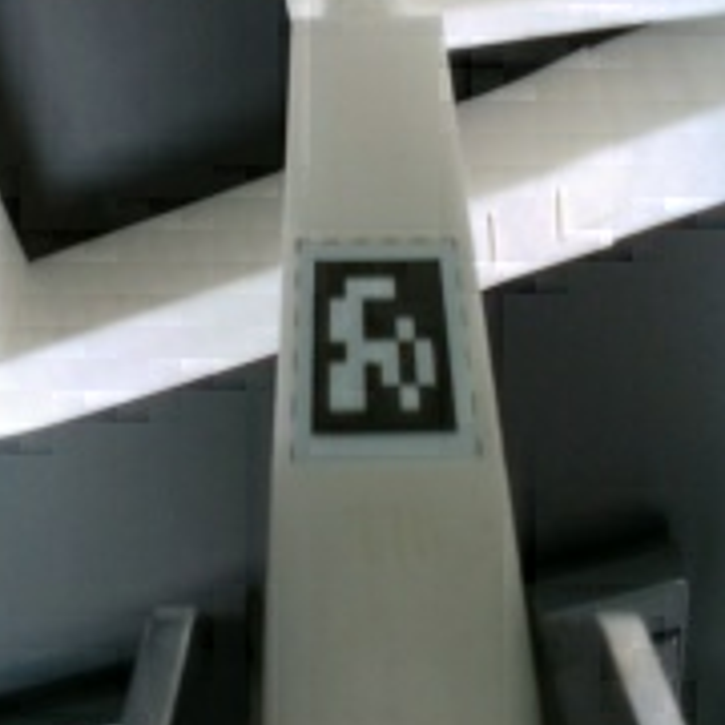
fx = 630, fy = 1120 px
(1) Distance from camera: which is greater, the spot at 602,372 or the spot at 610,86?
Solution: spot at 602,372
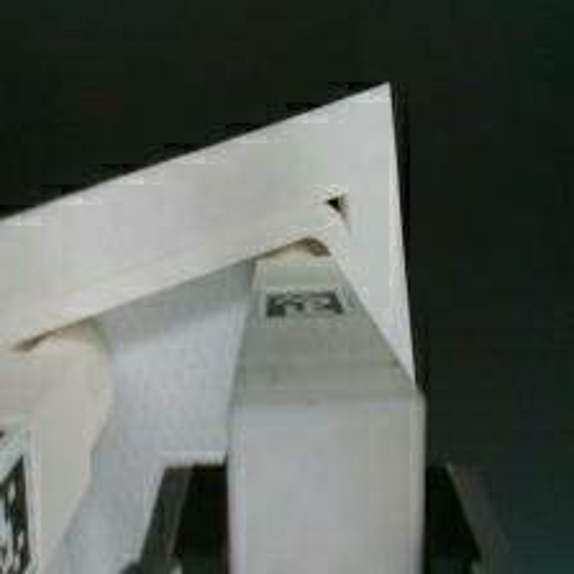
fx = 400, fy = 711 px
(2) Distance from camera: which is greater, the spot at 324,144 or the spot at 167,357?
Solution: spot at 167,357
